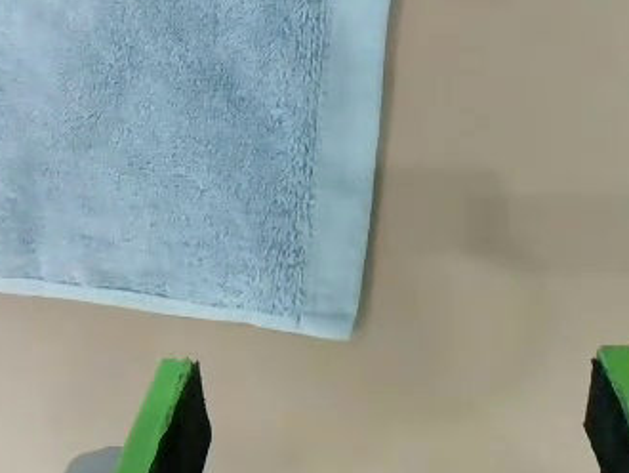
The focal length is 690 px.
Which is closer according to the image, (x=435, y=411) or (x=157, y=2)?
(x=157, y=2)

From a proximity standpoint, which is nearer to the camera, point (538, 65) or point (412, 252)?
point (538, 65)

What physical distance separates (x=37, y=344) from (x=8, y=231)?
4.8 cm

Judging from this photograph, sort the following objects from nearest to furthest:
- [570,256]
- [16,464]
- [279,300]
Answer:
[570,256], [279,300], [16,464]

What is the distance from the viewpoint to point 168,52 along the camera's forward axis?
0.690 ft

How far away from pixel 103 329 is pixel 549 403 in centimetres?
16.7

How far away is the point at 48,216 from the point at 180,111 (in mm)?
67

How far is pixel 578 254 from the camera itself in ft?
0.700

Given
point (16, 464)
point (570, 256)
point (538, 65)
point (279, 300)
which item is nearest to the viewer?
point (538, 65)

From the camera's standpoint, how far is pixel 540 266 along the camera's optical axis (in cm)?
21.7

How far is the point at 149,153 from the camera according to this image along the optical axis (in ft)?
0.737

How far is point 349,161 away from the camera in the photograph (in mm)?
214

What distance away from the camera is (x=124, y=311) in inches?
9.81

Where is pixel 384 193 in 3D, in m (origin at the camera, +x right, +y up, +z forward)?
(0.022, 0.013, 0.217)

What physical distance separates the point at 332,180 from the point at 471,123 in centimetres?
4.7

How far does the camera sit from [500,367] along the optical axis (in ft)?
0.766

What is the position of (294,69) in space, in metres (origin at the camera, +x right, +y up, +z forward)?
(-0.007, 0.050, 0.206)

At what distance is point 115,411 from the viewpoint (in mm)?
269

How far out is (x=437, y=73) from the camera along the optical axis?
0.200 meters

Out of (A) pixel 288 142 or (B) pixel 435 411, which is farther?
(B) pixel 435 411

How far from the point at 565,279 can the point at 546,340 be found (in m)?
0.024

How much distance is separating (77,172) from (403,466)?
16.1cm

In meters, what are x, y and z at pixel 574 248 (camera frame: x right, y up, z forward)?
(0.084, -0.005, 0.213)
